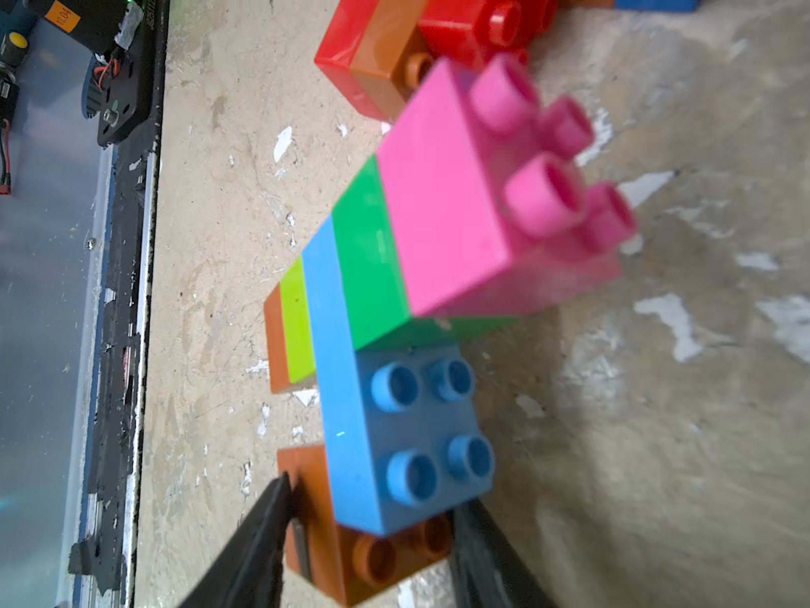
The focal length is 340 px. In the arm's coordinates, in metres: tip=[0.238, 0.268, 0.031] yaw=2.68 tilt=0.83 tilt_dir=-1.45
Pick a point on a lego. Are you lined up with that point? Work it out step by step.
Lego: pixel (357, 564)
Spot straight below the gripper: (366, 497)
Gap right in the image ≈ 0.010 m, after correcting for the viewing angle (in raw pixels, the point is left of the landing spot)
Gap up in the image ≈ -0.006 m
Image right, in the arm's axes = (cos(yaw), sin(yaw)) = (cos(2.68), sin(2.68)) = (-0.895, 0.445)
Image up, in the arm's axes = (-sin(yaw), cos(yaw)) = (-0.445, -0.895)
Move = gap right · image right + gap up · image up = 0.010 · (-0.895, 0.445) + (-0.006) · (-0.445, -0.895) = (-0.006, 0.010) m
New position = tip + move = (0.238, 0.268) + (-0.006, 0.010) = (0.232, 0.278) m
Distance to move = √((-0.006)² + 0.010²) = 0.012 m
Lined up (within 0.02 m)? 0.012 < 0.02, so yes
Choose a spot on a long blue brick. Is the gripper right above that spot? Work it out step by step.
Long blue brick: pixel (408, 448)
Spot straight below the gripper: (366, 497)
Gap right in the image ≈ 0.023 m
Gap up in the image ≈ 0.017 m
Image right, in the arm's axes = (cos(yaw), sin(yaw)) = (cos(2.68), sin(2.68)) = (-0.895, 0.445)
Image up, in the arm's axes = (-sin(yaw), cos(yaw)) = (-0.445, -0.895)
Move = gap right · image right + gap up · image up = 0.023 · (-0.895, 0.445) + 0.017 · (-0.445, -0.895) = (-0.028, -0.005) m
New position = tip + move = (0.238, 0.268) + (-0.028, -0.005) = (0.210, 0.263) m
Distance to move = √((-0.028)² + (-0.005)²) = 0.028 m
Lined up (within 0.02 m)? 0.028 ≥ 0.02, so no
